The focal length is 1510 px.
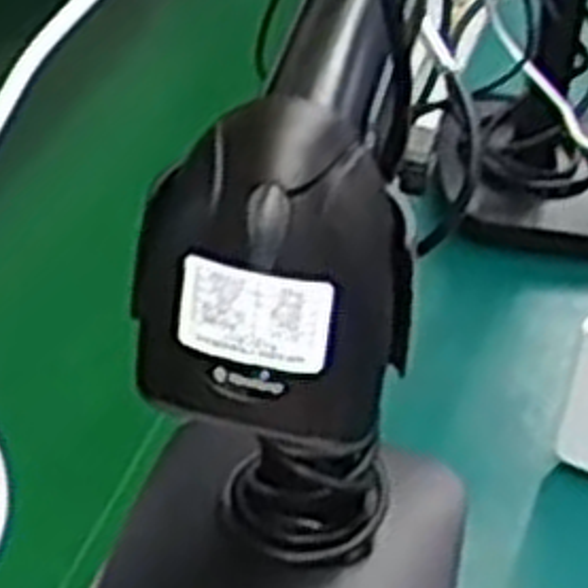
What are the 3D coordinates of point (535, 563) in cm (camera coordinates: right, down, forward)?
(9.4, 10.5, 59.1)

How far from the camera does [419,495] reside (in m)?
0.58

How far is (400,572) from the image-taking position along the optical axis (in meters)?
0.55

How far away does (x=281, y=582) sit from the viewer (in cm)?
54.5

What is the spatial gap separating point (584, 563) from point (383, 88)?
0.859 feet

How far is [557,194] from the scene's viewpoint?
0.78 meters

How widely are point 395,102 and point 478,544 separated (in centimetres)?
24.0

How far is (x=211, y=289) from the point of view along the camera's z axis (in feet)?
1.27

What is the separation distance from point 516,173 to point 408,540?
0.28m

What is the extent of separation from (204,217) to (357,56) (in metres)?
0.07

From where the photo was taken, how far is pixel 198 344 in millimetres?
395

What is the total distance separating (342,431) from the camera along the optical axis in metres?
0.40

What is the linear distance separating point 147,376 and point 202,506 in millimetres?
163

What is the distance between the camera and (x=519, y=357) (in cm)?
70.3

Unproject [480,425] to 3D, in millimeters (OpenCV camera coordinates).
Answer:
(84, 59, 680)

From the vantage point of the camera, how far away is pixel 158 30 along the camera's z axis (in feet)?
5.74

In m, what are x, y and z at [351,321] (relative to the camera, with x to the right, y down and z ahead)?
(0.015, 0.007, 0.390)

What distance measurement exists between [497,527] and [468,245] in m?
0.19
